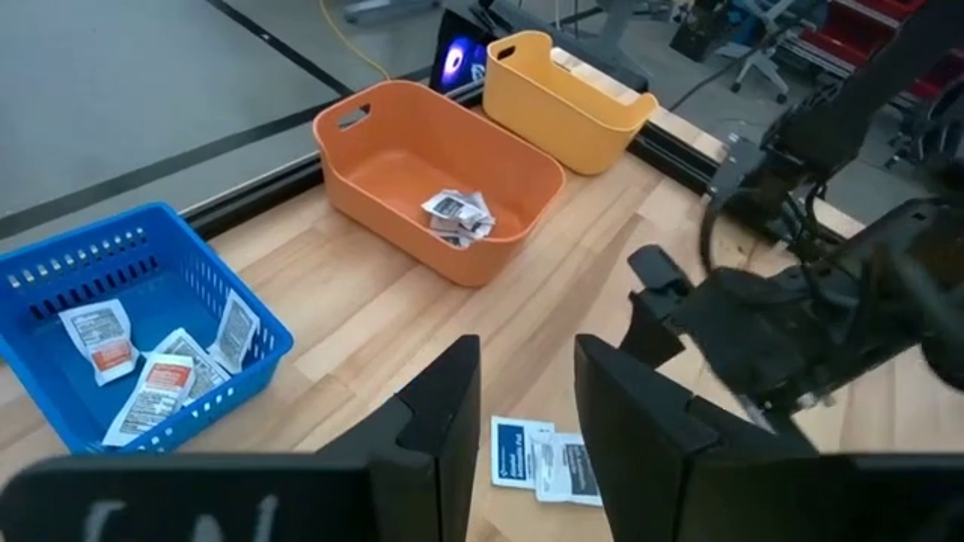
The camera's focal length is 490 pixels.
Measure the width of the orange bin from the image. 21.7 centimeters
How far apart are the blue plastic basket near (61, 271) and the orange bin near (377, 136) in real space, point to point? 27.8 centimeters
Let me know the depth of the blue plastic basket. 30.4 centimeters
